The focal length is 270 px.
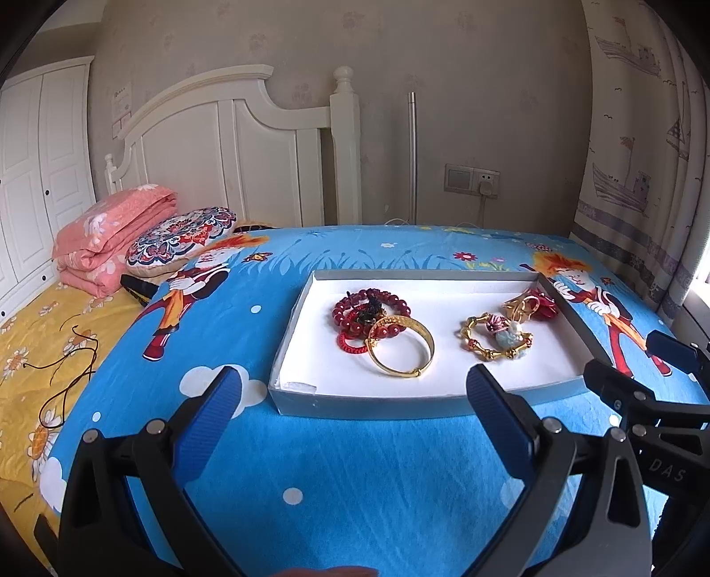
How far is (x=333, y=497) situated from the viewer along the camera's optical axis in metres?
0.135

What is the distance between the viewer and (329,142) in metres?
0.761

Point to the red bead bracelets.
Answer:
[355,311]

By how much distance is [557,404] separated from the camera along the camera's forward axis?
172 mm

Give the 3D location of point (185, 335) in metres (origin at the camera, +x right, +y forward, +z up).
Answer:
(-0.193, 0.268, -0.049)

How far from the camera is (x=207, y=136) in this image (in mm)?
819

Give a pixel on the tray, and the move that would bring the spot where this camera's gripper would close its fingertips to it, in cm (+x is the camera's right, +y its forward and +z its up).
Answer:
(400,406), offset (3.1, 3.9, -4.1)

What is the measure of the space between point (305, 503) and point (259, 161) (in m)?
0.962

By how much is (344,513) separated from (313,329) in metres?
0.171

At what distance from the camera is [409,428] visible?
17.7 cm

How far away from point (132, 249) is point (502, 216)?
3.716 ft

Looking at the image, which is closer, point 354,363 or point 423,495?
point 423,495

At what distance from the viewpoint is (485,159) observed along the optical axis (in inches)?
27.40

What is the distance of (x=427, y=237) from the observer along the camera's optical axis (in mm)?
474

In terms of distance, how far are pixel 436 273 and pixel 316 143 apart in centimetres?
67.0

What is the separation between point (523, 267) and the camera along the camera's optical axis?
1.244 ft

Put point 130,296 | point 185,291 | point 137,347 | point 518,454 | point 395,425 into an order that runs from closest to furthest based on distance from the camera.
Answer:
point 518,454 → point 395,425 → point 137,347 → point 185,291 → point 130,296

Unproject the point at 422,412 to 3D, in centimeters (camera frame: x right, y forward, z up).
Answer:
(4.8, 17.4, -8.3)

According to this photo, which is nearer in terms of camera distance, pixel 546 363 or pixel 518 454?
pixel 518 454
